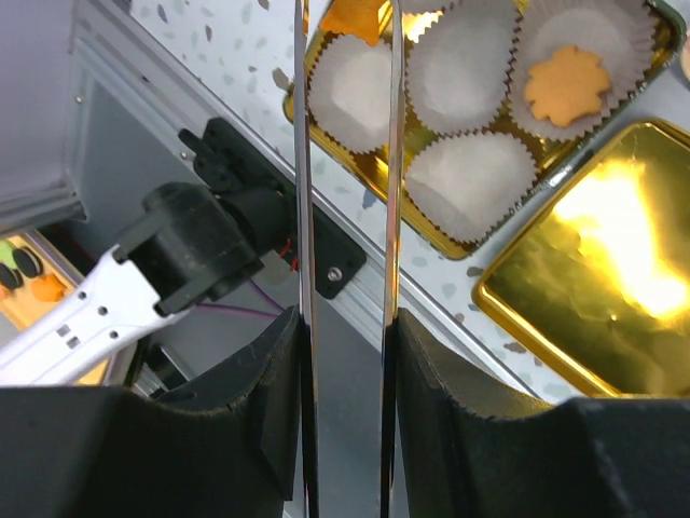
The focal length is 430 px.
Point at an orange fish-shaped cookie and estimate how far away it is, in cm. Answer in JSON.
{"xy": [348, 16], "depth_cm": 26.8}
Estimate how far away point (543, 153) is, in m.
0.26
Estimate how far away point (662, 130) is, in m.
0.24
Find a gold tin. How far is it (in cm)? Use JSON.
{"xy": [370, 166], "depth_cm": 31.2}
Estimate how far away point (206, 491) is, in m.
0.06
